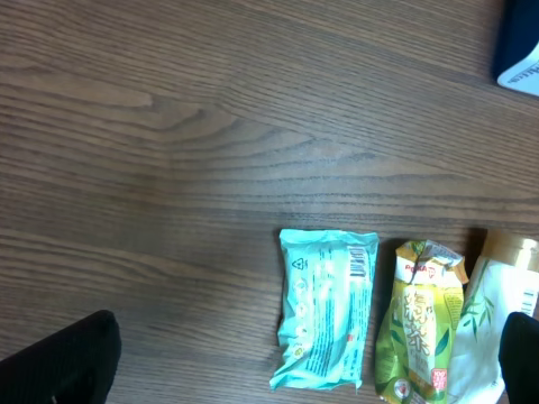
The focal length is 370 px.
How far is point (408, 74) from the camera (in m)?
0.321
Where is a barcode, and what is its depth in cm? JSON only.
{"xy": [356, 251], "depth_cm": 29.6}
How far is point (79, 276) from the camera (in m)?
0.277
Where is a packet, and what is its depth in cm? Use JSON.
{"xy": [329, 256], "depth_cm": 28.9}
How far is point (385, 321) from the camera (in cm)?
30.5
